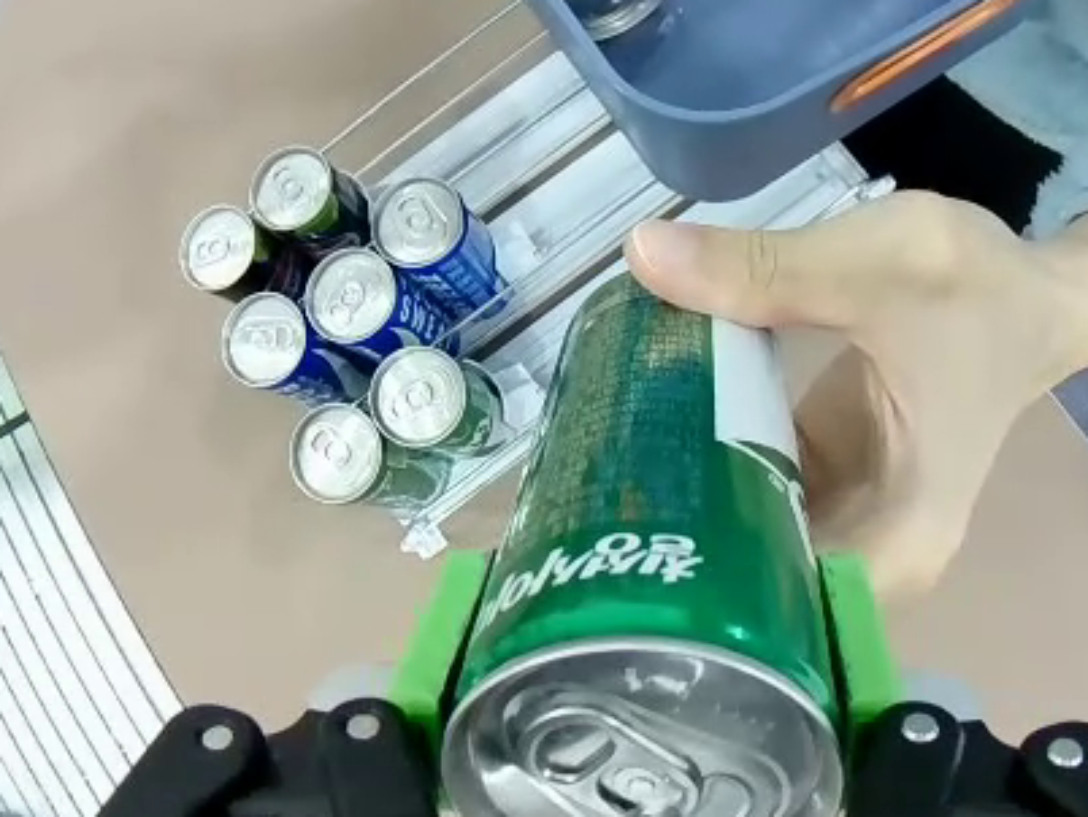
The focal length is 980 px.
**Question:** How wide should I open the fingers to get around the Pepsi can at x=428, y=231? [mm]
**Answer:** Approximately 46 millimetres

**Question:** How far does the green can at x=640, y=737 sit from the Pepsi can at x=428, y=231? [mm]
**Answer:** Approximately 426 millimetres

